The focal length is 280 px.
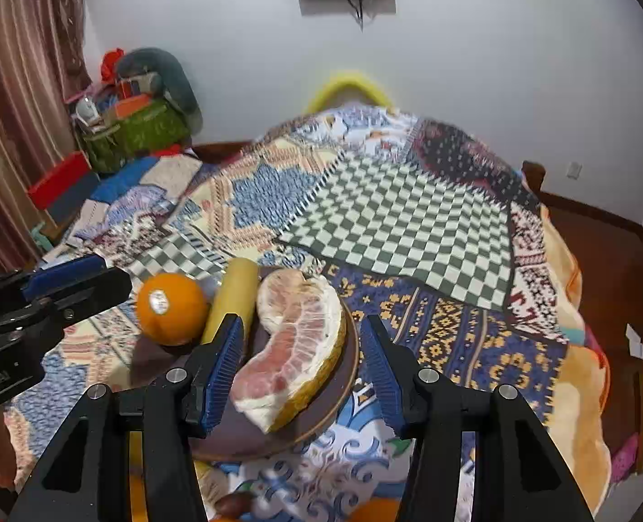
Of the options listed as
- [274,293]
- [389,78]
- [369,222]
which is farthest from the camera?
[389,78]

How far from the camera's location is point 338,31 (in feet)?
3.009

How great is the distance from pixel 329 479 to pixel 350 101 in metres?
1.345

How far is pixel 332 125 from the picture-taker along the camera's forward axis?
17.50 inches

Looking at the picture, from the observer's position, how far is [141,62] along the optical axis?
99.3cm

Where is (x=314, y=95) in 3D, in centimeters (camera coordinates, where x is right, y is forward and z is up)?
(-2.2, 118.6, 79.5)

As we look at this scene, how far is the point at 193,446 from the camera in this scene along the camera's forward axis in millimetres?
143

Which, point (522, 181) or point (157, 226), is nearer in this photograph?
point (157, 226)

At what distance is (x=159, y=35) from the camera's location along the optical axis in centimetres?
99.9

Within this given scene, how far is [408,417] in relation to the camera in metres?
0.065

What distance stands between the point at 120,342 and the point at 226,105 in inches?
58.26

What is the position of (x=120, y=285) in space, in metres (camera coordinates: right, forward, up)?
(-0.095, 0.108, -0.013)

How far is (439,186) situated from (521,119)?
1111 mm

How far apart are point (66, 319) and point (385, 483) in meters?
0.196

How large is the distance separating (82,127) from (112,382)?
179.2 cm

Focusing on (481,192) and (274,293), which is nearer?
(274,293)

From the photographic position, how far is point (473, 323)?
210mm

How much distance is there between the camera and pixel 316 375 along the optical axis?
0.557ft

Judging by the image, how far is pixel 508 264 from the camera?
0.259 meters

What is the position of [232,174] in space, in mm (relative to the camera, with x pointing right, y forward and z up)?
(-133, 392, 130)

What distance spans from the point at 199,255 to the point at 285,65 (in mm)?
1206

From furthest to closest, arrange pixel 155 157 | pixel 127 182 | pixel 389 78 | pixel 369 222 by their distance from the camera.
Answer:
pixel 389 78 → pixel 155 157 → pixel 127 182 → pixel 369 222
